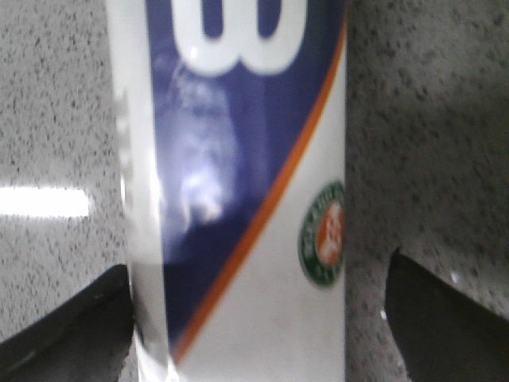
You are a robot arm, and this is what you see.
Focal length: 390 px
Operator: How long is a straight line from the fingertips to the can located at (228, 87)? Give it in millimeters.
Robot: 63
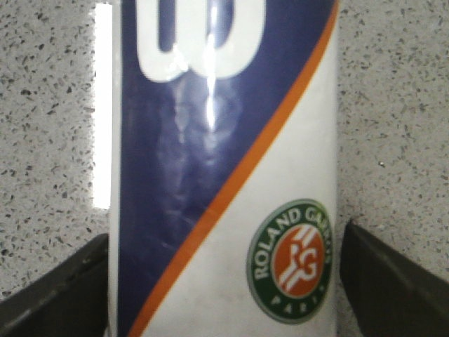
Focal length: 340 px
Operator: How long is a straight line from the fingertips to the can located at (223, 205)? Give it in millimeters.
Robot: 46
